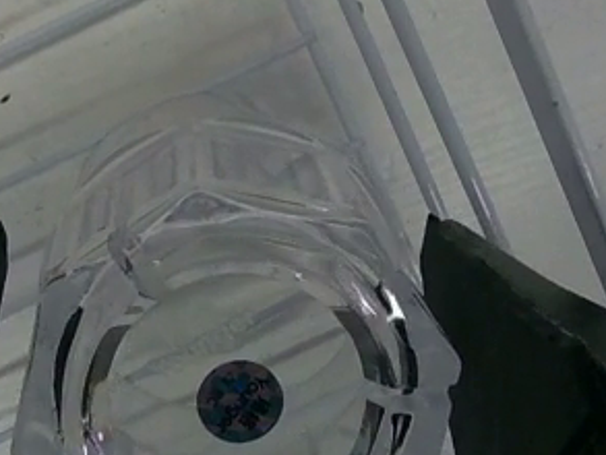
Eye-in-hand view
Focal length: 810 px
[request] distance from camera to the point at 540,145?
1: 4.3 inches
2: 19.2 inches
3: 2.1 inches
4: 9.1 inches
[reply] 4: 9.1 inches
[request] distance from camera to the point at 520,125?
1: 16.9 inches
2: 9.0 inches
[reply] 2: 9.0 inches
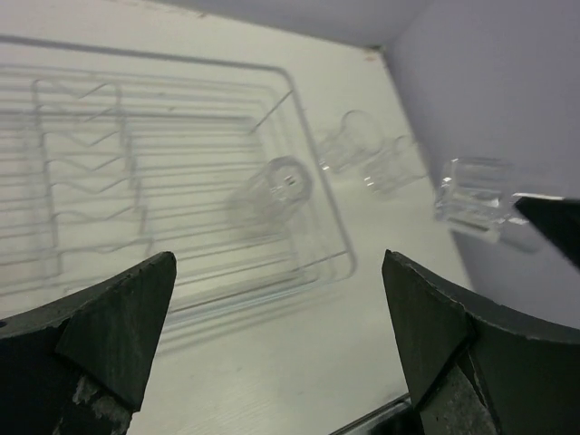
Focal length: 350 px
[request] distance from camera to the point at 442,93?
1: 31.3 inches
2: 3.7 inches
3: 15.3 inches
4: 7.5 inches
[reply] 1: 31.3 inches
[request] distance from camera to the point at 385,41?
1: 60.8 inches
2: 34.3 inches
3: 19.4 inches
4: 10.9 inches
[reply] 2: 34.3 inches
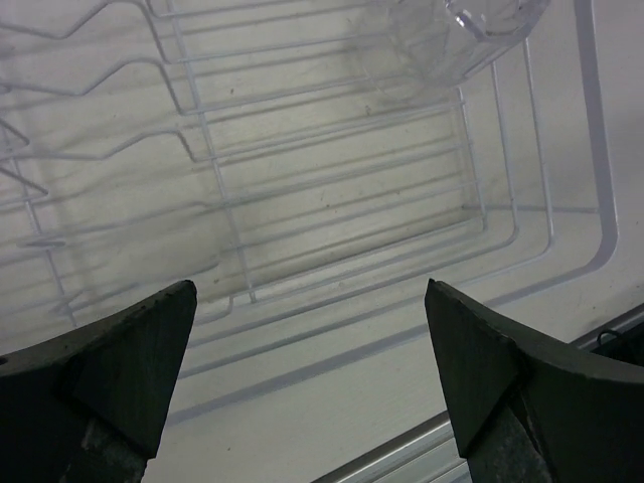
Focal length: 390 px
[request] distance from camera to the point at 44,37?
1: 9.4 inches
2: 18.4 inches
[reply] 1: 9.4 inches
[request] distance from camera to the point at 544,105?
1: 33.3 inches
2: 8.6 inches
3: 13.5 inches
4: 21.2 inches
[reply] 3: 13.5 inches
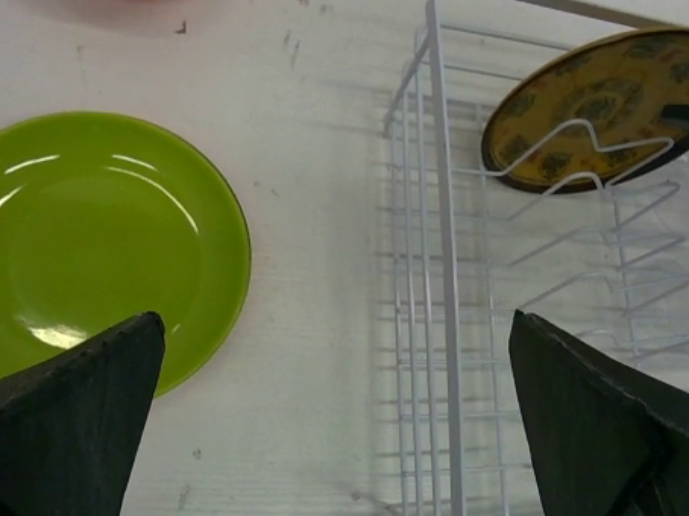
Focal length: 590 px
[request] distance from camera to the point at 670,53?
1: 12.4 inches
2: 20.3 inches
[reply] 1: 12.4 inches
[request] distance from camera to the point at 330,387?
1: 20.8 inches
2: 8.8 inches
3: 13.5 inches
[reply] 3: 13.5 inches
